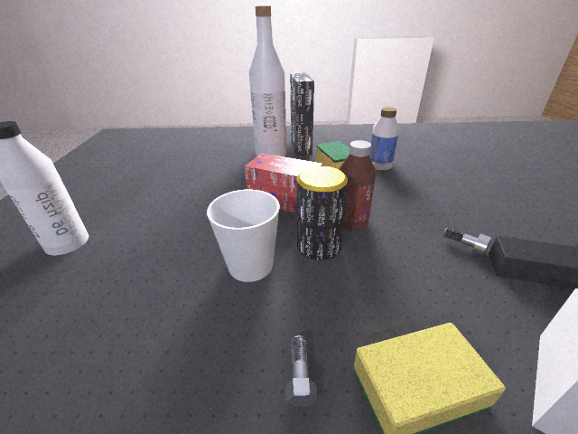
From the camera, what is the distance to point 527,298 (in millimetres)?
385

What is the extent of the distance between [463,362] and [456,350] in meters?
0.012

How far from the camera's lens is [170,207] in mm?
573

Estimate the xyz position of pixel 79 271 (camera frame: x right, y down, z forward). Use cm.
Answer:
(-29.8, 7.8, 44.0)

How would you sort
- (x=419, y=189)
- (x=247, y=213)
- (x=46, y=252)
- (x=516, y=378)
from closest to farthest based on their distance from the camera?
(x=516, y=378)
(x=247, y=213)
(x=46, y=252)
(x=419, y=189)

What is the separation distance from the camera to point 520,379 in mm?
305

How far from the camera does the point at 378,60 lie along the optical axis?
2382 millimetres

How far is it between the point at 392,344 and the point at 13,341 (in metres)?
0.415

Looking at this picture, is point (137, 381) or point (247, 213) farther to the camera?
point (247, 213)

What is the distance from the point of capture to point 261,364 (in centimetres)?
32.2

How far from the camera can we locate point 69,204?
45.8 centimetres

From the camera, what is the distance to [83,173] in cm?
69.6

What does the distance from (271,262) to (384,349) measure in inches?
7.21

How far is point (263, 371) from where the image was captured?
0.317 meters

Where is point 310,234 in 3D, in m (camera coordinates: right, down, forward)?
(0.029, 0.024, 0.420)

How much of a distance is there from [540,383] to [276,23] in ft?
9.391

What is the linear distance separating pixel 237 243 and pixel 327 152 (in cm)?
37.1

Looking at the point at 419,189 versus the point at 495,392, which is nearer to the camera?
the point at 495,392

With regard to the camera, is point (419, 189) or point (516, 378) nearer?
point (516, 378)

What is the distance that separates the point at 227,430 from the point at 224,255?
190mm

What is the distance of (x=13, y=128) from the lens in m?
0.387

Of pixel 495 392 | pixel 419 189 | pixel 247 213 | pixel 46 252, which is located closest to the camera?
pixel 495 392

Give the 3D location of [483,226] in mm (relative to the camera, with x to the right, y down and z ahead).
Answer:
(318, 16, 507)
